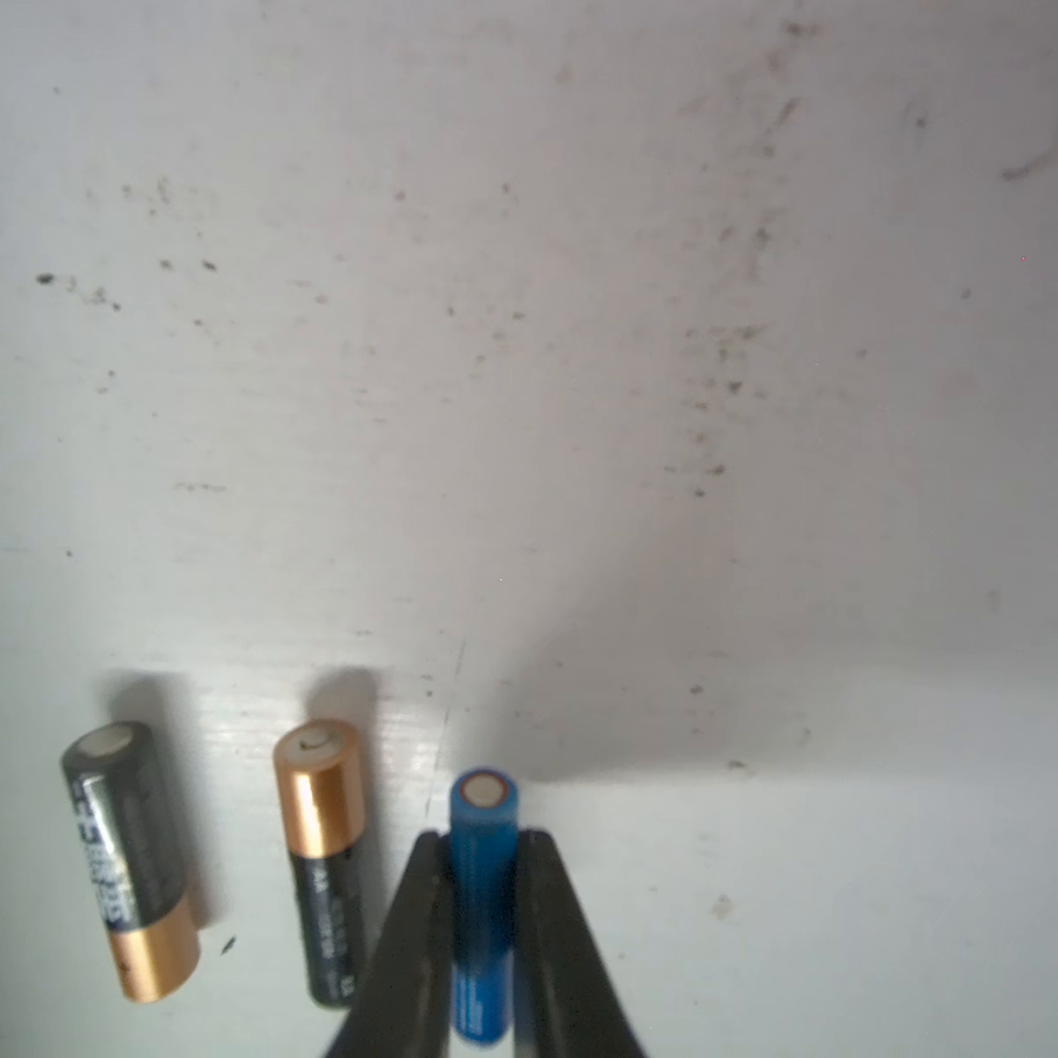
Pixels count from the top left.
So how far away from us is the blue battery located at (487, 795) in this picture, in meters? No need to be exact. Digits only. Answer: 0.09
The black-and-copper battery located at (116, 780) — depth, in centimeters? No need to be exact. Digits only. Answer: 10
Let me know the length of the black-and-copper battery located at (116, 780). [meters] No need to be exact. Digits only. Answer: 0.05
